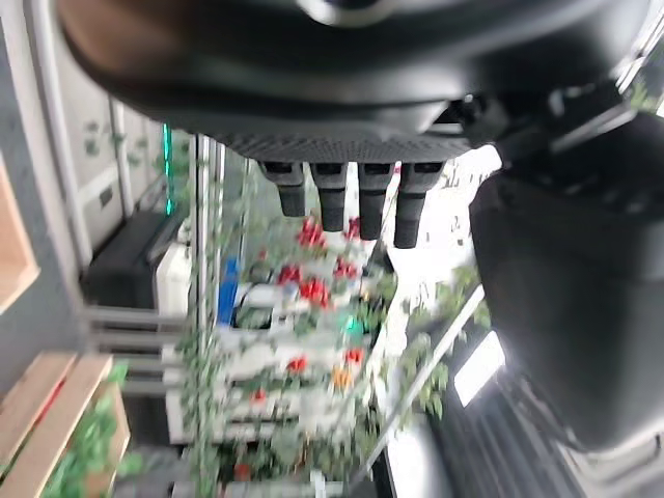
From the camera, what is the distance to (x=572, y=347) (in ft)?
0.232

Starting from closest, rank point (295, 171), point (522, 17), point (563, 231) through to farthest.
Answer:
point (522, 17) < point (563, 231) < point (295, 171)

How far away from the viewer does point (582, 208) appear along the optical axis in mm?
59

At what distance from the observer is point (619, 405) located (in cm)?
6.7

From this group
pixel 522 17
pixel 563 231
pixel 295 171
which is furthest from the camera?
pixel 295 171

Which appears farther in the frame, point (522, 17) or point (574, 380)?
point (574, 380)

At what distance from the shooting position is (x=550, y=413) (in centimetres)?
8.0

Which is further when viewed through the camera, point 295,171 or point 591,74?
point 295,171

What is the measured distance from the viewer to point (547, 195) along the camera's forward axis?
0.064 m

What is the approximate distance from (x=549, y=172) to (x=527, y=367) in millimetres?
49

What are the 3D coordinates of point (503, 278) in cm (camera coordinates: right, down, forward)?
(4.0, 0.5, 8.3)

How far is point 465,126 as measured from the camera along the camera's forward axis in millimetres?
65

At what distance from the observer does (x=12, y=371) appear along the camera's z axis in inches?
24.05

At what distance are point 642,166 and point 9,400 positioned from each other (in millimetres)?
926

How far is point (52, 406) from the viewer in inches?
23.82

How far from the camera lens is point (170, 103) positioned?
54 mm

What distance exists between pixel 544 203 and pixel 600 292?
0.020 metres

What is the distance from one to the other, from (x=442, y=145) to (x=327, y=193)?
3.47 inches

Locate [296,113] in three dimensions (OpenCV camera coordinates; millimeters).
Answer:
(-9, -26, 56)

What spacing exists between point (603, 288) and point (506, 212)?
0.024 m

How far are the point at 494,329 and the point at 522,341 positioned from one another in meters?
0.013

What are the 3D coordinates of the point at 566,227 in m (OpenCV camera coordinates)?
(0.043, -0.006, 0.063)

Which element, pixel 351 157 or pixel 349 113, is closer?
pixel 349 113
